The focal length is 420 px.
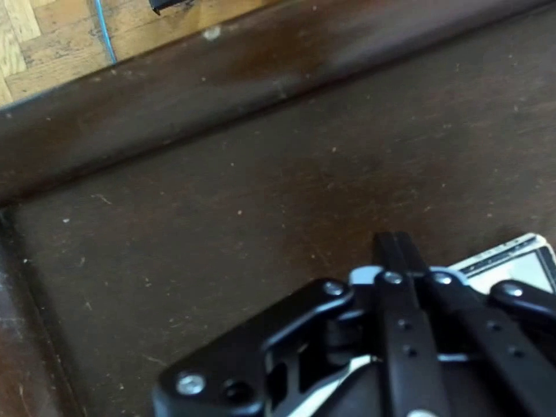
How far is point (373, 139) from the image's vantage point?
190 millimetres

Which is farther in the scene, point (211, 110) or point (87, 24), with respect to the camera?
point (87, 24)

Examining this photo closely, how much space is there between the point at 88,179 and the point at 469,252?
0.180 metres

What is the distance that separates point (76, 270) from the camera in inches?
8.32

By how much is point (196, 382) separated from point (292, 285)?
0.113m

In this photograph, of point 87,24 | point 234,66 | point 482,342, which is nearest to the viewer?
point 482,342

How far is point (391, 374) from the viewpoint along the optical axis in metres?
0.079

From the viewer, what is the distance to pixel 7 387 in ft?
0.649

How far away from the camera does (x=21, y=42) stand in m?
0.939

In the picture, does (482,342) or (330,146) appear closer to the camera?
(482,342)

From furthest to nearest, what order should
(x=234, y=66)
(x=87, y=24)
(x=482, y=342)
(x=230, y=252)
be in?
(x=87, y=24) > (x=230, y=252) > (x=234, y=66) > (x=482, y=342)

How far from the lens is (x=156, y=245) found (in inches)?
8.08

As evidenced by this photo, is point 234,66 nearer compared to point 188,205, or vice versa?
point 234,66

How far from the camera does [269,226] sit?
0.198 metres

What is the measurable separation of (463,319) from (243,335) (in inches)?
2.04

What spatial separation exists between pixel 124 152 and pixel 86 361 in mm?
104

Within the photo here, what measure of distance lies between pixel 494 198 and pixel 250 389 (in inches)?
5.79

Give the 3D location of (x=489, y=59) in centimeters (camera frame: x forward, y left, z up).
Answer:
(18.1, -9.3, 6.6)

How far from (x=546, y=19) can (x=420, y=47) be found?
0.056 meters

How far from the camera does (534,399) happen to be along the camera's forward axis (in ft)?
0.229

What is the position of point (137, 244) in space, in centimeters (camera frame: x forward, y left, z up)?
(20.6, 6.6, -1.7)

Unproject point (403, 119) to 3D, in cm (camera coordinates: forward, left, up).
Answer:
(18.7, -5.6, 4.0)

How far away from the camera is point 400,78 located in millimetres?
186
